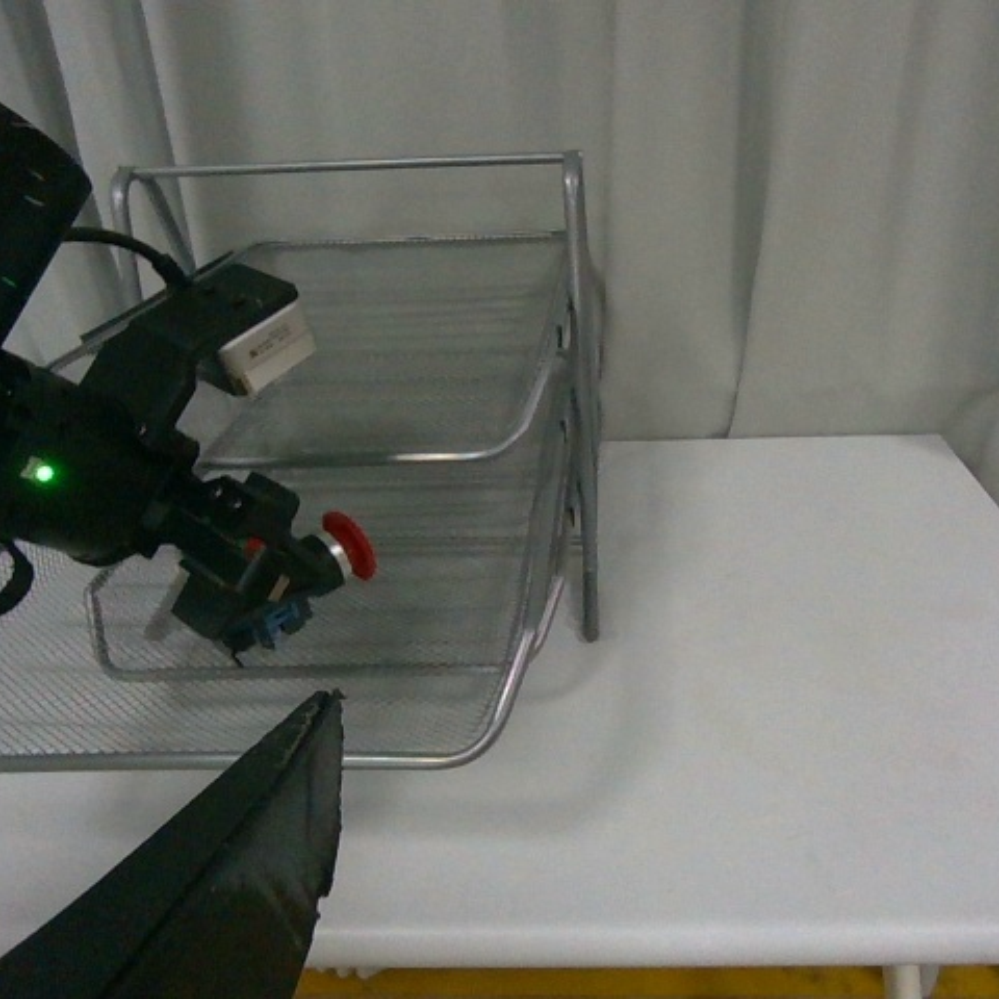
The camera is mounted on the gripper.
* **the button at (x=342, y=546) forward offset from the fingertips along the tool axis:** 23.6 centimeters
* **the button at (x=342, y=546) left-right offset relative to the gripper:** left by 11.6 centimeters
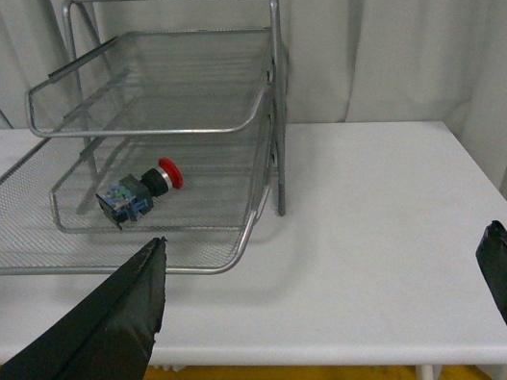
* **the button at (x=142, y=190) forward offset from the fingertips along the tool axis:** 23.0 centimeters
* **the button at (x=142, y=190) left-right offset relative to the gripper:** left by 14.0 centimeters
